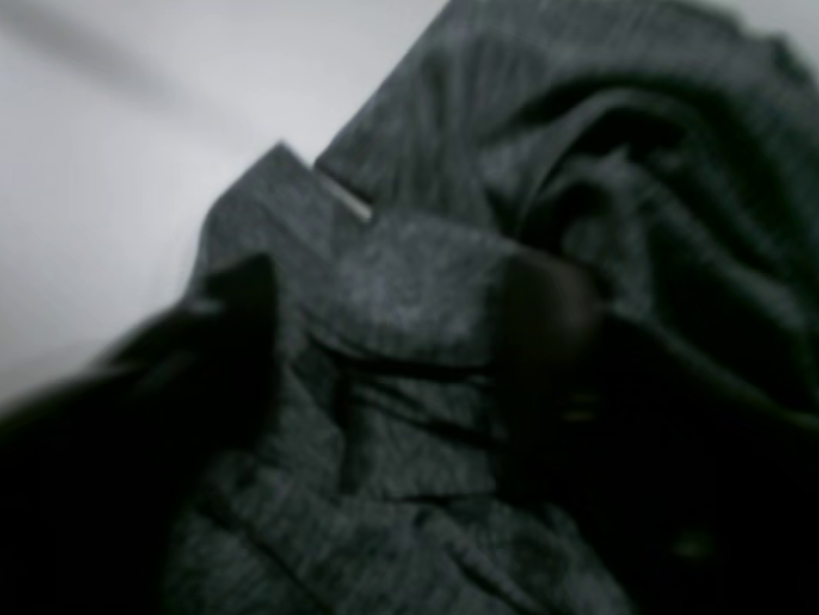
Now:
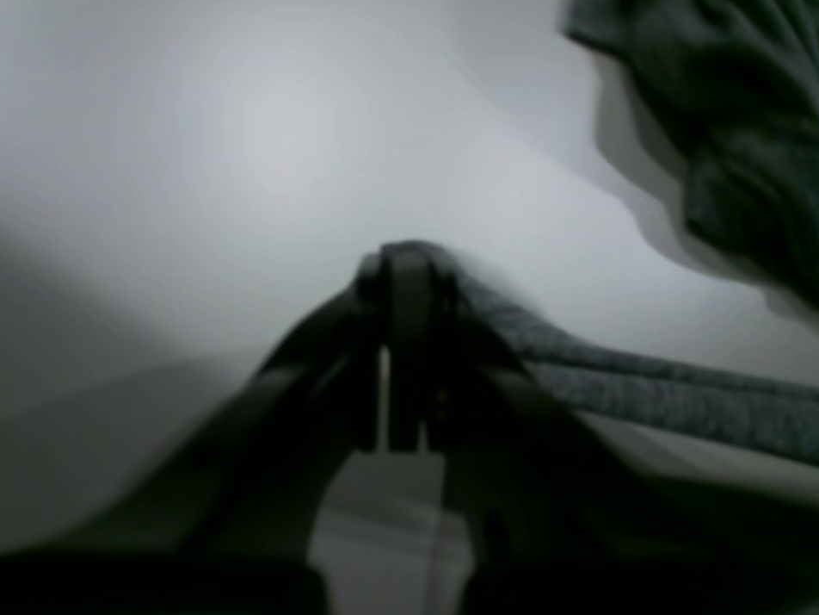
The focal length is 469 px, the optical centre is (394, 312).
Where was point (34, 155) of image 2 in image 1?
out of view
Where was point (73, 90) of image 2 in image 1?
out of view
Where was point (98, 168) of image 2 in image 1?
out of view
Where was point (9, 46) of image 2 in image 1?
out of view
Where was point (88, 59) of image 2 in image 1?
out of view
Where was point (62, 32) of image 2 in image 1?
out of view
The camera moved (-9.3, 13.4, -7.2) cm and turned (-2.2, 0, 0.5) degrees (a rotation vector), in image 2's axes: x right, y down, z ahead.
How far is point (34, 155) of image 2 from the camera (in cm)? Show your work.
In image 1: out of view, so can't triangulate
Depth by eye ≈ 15.8 cm
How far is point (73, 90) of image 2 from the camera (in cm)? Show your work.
In image 1: out of view, so can't triangulate
Depth by eye ≈ 16.4 cm
